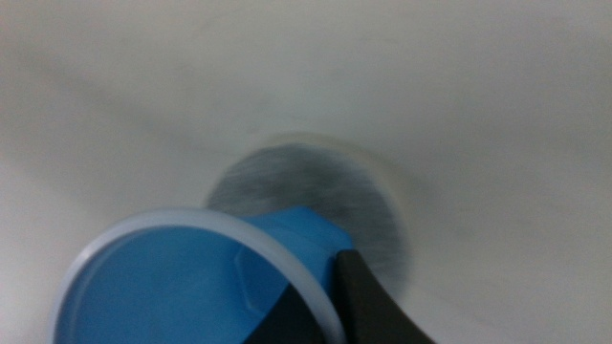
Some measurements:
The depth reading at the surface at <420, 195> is 171 millimetres.
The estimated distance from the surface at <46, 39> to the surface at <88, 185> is 76 millimetres.
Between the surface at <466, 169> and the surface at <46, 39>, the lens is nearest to the surface at <466, 169>.
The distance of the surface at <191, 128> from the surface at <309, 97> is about 56 millimetres.
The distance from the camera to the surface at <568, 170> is 158 millimetres.
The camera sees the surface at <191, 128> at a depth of 195 millimetres.
